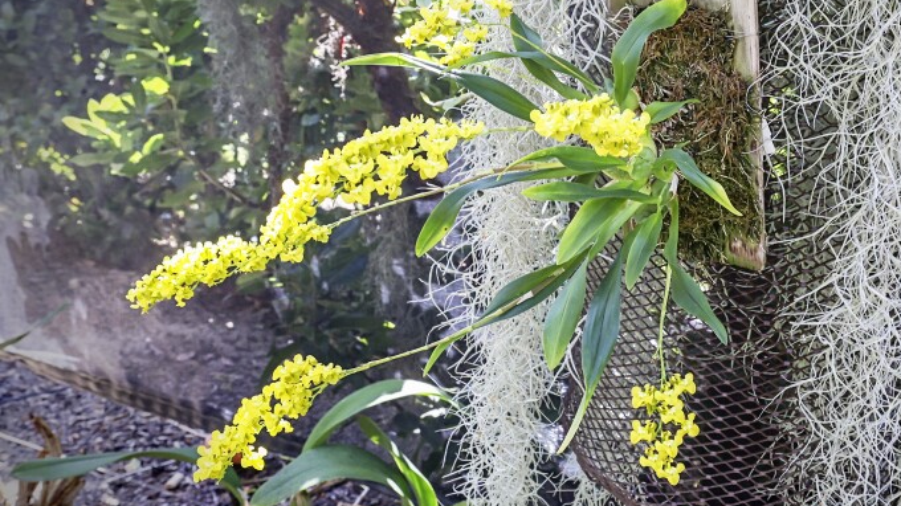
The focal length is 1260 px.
### What width must the gripper clear to close on the green moss clump seen at 710,133, in mm?
About 74 millimeters

### Give the true size of the thin flower stem seen at 439,190 along its longest axis. Give it in mm.
About 164 millimeters

### I'm wondering whether the orchid bloom cluster seen at 302,203 is less wide than 89 millimeters.
Yes

### Compute the depth of the green orchid leaf seen at 94,462 in camera coordinates. Give it in mm.
About 1178 millimeters

